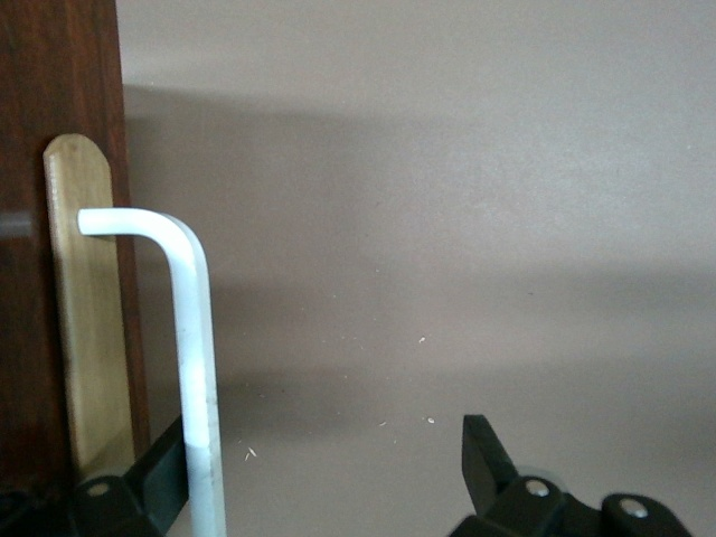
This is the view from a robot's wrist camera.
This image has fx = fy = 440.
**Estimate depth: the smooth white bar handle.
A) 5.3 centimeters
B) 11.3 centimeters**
B

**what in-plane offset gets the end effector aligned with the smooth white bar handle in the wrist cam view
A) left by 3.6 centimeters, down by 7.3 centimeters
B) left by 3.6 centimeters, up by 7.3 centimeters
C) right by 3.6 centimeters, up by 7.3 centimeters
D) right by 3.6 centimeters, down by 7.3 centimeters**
B

